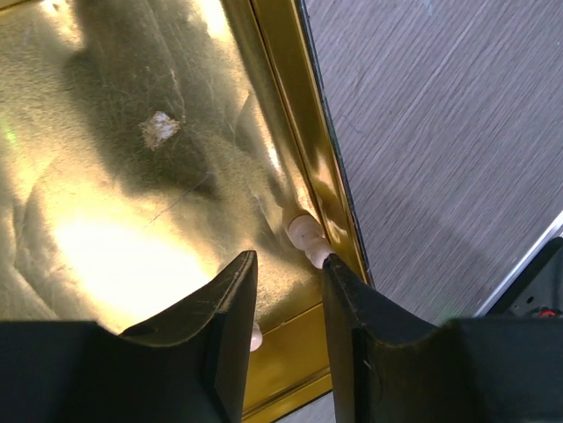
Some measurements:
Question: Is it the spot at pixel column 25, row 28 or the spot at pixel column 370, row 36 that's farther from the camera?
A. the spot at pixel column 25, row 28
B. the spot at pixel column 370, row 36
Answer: B.

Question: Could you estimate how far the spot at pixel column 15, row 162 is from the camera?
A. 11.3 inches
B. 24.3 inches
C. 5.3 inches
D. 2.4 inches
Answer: C.

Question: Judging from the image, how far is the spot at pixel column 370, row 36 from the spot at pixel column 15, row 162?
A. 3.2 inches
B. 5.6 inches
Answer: B.

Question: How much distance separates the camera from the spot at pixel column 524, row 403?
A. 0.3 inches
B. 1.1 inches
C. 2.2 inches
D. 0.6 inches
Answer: B.

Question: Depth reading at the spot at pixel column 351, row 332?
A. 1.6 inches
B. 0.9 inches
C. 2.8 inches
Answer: C.

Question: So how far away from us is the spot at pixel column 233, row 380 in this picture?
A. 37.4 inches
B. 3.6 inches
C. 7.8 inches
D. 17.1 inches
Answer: B.

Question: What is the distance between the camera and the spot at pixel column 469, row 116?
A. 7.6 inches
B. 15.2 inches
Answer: A.

